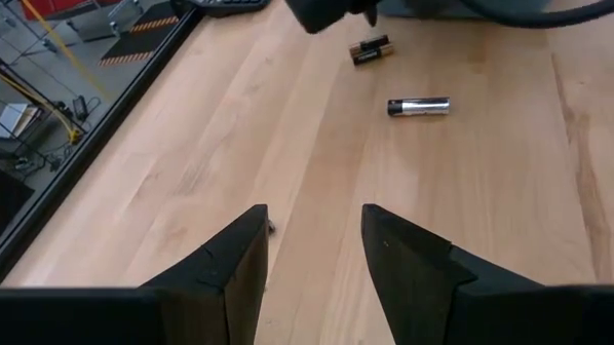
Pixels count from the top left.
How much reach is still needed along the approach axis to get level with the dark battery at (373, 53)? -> 10.7 in
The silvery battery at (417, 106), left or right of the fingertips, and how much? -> 3.8 in right
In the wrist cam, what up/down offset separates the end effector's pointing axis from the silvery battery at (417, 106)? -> 0.2 in up
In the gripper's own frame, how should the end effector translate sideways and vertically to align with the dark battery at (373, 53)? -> 3.0 in right / 1.8 in up
